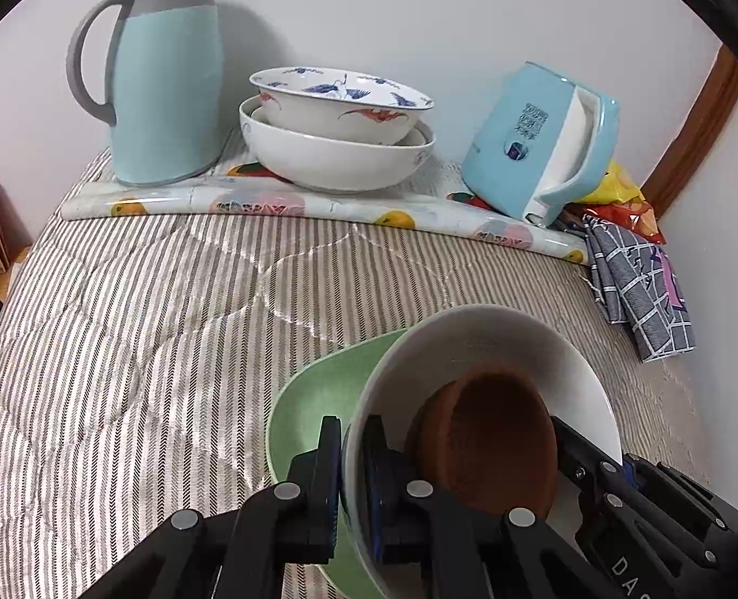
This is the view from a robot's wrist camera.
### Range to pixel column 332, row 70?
33.3 centimeters

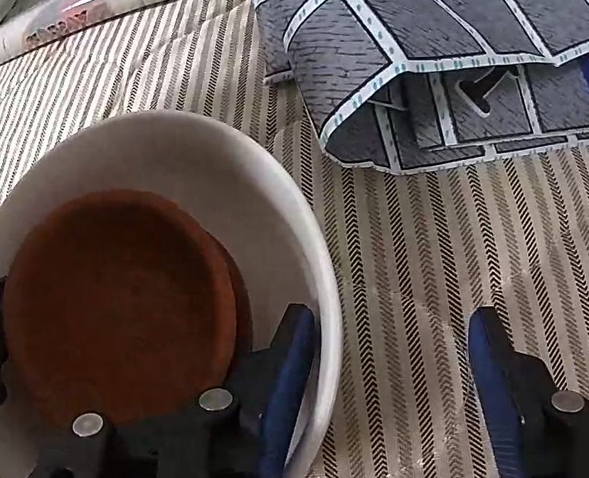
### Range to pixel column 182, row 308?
12.5 centimeters

